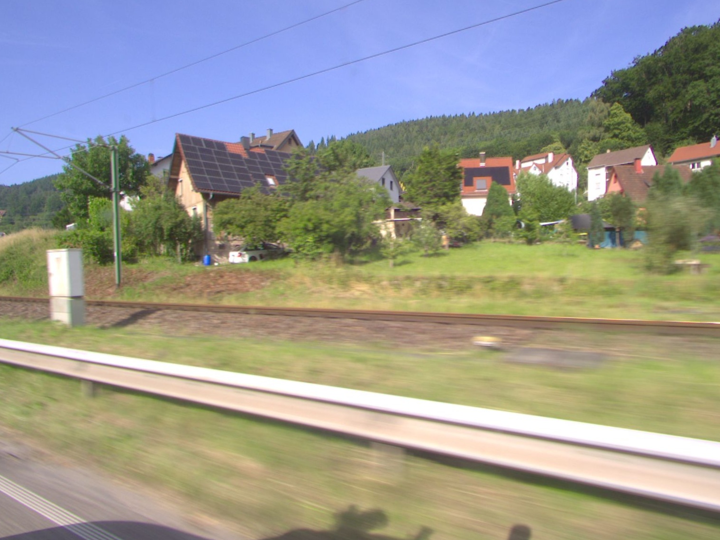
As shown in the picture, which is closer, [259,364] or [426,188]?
[259,364]

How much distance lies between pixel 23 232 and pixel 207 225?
36.5 meters

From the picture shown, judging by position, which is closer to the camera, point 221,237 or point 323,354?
point 323,354

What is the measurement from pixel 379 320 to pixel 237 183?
2914cm

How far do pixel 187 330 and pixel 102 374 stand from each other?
5438mm

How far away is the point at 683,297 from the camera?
468 inches

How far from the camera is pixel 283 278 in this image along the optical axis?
20.7m

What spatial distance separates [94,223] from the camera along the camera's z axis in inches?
1929

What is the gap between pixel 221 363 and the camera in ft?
21.5

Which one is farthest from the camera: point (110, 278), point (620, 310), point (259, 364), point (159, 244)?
point (159, 244)

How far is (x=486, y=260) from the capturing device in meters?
26.8

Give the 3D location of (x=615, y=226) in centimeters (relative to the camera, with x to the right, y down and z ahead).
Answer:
(2365, -384, 4156)

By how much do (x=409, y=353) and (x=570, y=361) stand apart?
2.10 metres

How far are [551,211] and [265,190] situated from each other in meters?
37.3

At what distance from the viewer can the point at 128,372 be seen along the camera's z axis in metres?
4.80

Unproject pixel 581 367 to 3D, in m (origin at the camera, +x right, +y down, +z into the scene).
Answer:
(2.34, 0.99, 4.72)

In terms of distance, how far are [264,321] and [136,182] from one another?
45667mm

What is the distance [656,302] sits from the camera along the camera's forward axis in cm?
1186

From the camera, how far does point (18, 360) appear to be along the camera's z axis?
625cm

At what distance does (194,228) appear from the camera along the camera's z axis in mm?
34290

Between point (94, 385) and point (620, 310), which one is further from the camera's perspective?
point (620, 310)

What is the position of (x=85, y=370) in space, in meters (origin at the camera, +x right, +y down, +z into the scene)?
(-2.96, 1.06, 5.26)

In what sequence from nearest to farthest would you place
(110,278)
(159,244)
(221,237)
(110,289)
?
(110,289), (110,278), (221,237), (159,244)
